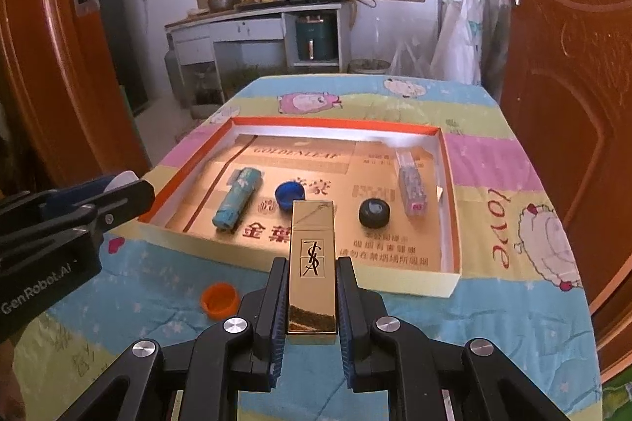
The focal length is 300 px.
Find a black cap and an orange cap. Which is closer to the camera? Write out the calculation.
Black cap: at (375, 211), depth: about 27.7 cm
Orange cap: at (220, 300), depth: about 22.4 cm
Depths: 22.4 < 27.7
Closer: orange cap
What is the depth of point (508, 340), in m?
0.173
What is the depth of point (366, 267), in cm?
21.0
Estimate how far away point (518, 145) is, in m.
0.383
